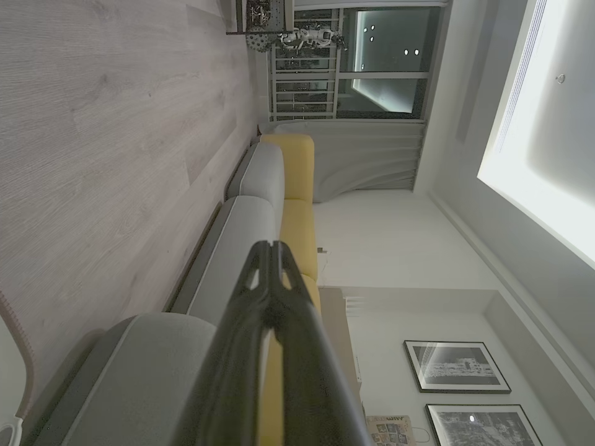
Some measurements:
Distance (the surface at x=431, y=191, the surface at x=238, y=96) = 2.9 m.
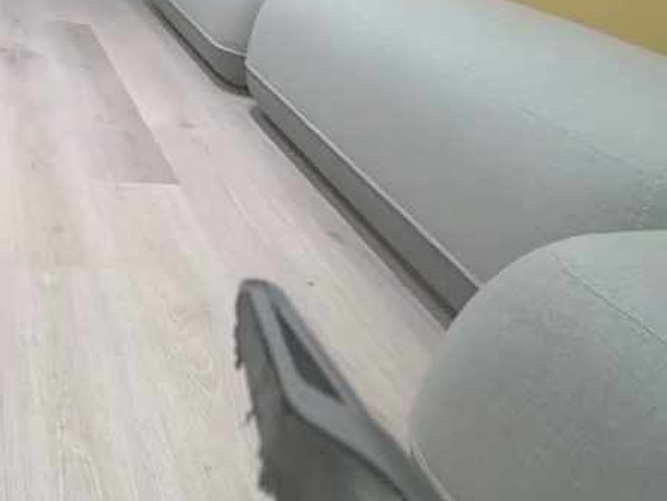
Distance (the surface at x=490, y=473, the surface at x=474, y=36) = 0.8 m.
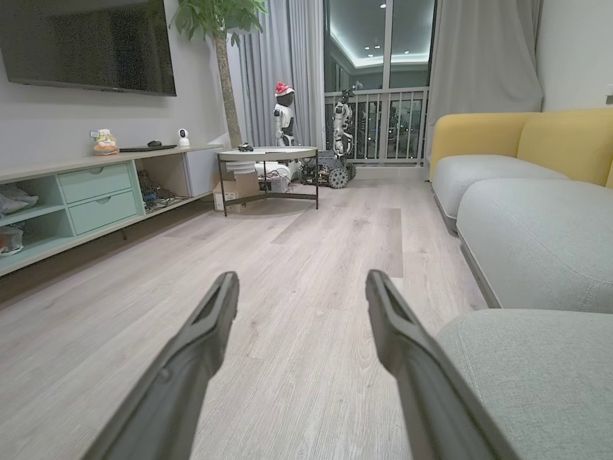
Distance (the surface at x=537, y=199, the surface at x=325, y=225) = 1.2 m.
